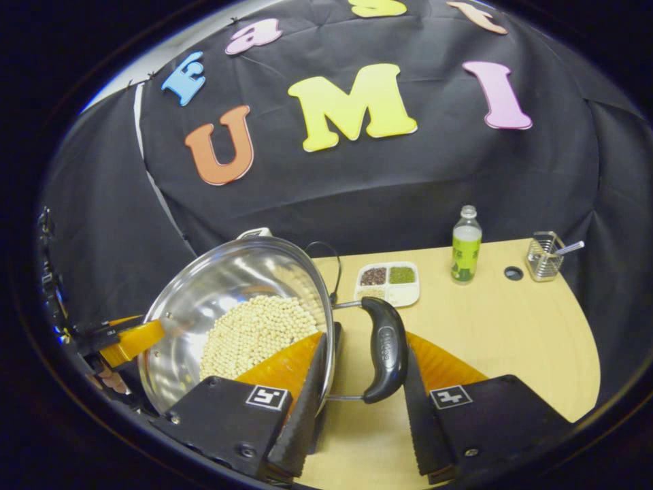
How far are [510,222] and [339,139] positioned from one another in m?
0.67

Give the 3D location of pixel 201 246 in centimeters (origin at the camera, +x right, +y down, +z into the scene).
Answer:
(-54.9, 0.4, 83.9)

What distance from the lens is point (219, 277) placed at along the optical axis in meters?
0.26

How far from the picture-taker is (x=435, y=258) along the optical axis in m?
0.56

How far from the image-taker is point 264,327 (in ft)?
0.68

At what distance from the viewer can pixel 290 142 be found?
631 mm

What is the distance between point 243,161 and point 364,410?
841mm

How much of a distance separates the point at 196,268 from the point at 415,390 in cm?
28.7

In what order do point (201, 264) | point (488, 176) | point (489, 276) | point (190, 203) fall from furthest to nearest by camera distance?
point (190, 203)
point (488, 176)
point (489, 276)
point (201, 264)

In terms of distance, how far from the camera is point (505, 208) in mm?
545

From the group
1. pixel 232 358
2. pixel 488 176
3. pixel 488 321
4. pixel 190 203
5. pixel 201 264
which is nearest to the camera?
pixel 232 358

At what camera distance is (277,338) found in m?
0.19

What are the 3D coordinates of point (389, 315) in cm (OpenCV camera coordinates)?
(3.7, 4.8, 12.0)

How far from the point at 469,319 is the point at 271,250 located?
1.368ft

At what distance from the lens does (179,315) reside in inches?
9.21

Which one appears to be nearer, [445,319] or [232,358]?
[232,358]

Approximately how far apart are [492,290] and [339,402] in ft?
1.43

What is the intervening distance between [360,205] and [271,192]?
0.31m

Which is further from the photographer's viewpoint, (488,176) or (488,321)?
(488,176)

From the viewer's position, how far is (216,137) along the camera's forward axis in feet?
2.01

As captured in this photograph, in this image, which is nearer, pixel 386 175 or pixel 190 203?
pixel 386 175

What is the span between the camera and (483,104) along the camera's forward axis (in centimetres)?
38.1

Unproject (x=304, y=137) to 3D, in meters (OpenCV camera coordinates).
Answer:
(-0.082, -0.384, 0.617)
